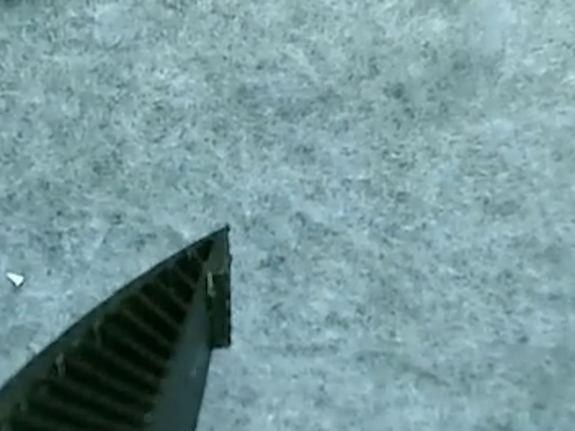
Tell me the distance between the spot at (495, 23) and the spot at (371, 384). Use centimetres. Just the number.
7.1
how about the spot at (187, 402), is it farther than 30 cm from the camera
no
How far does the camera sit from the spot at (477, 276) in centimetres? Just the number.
13.8
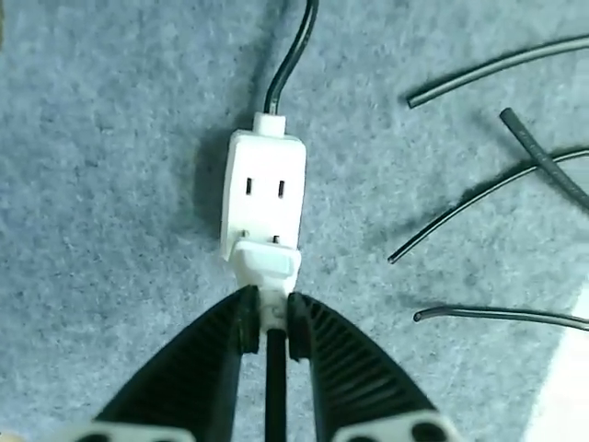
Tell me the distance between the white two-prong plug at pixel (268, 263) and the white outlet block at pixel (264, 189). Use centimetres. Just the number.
3.0
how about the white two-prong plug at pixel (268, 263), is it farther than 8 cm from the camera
yes
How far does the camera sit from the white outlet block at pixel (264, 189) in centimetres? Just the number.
15.0
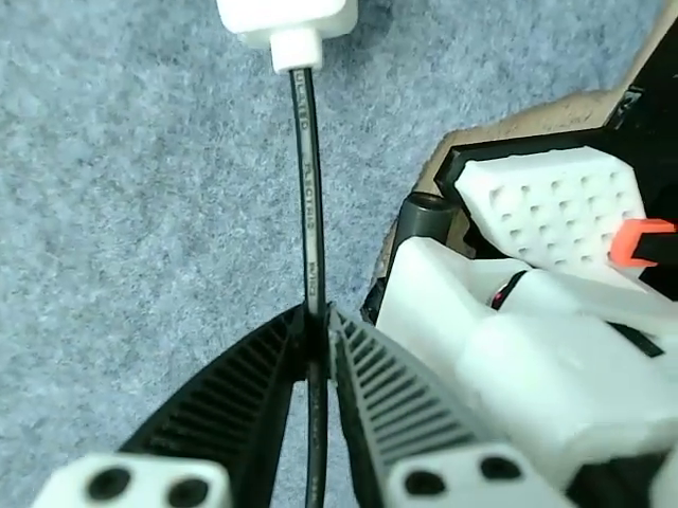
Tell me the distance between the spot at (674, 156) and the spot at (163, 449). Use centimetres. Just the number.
19.0
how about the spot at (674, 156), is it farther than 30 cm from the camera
no
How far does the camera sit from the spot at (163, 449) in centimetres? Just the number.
8.0
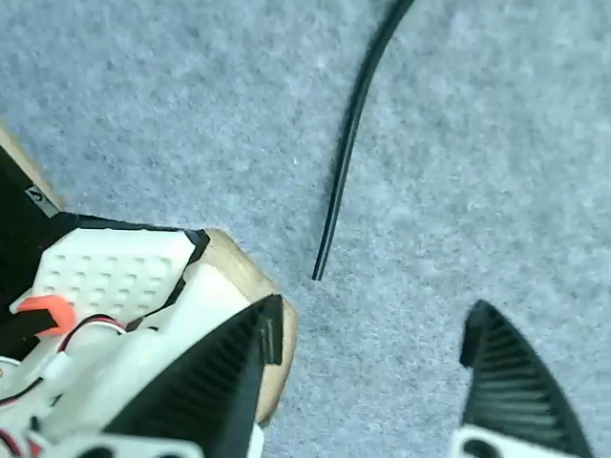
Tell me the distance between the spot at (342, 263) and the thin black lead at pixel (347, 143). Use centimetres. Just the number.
5.3
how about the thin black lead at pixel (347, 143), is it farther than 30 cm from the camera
no
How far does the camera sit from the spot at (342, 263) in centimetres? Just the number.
18.4
